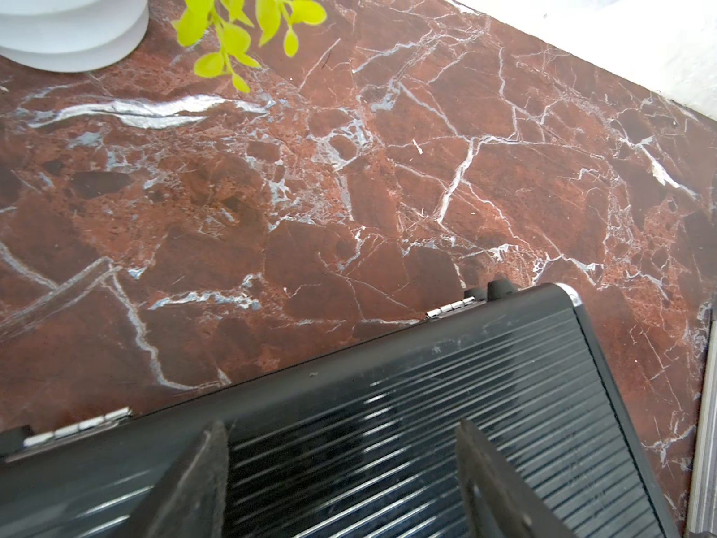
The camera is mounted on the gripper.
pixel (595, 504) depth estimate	5 inches.
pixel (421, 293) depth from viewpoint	8 inches.
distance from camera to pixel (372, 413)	5 inches.
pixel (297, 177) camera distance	8 inches.
